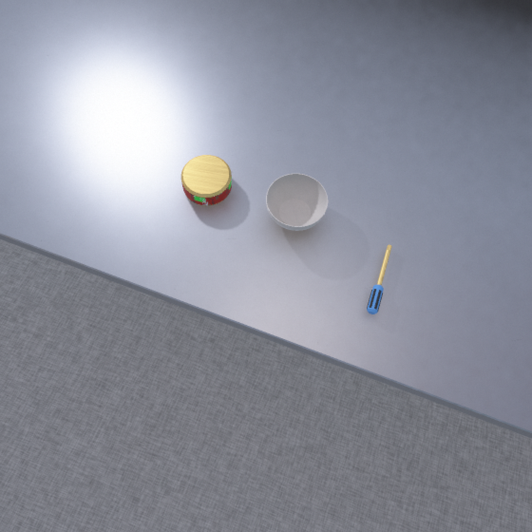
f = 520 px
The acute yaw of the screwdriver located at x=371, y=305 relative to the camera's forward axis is 15°.
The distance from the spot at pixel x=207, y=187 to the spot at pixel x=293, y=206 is 6 inches.
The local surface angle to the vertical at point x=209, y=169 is 90°.
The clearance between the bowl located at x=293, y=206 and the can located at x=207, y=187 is 3 inches.
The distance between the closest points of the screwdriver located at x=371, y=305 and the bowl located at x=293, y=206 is 5 inches.
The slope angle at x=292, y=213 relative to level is 0°.
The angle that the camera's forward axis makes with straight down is 24°.
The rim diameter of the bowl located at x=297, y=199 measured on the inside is 4 inches.
